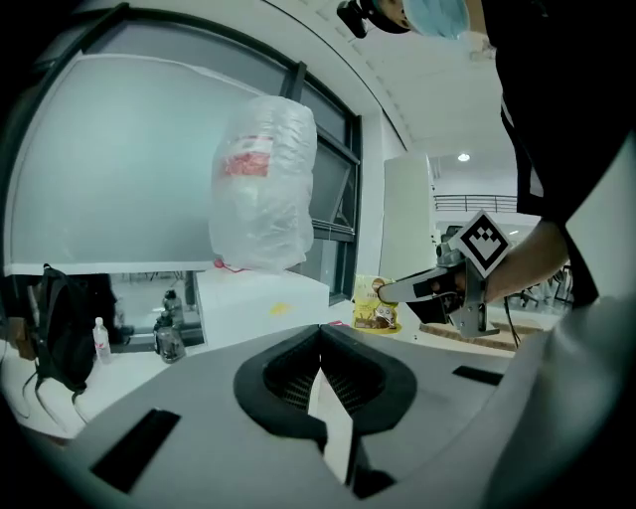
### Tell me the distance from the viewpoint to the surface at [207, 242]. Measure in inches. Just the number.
29.0

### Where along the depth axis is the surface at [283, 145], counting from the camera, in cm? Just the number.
29.0

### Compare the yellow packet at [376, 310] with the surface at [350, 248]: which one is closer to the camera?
yellow packet at [376, 310]

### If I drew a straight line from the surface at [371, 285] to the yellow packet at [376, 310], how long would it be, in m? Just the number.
0.040

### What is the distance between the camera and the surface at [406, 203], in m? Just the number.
1.219

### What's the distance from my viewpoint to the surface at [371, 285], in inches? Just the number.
9.0

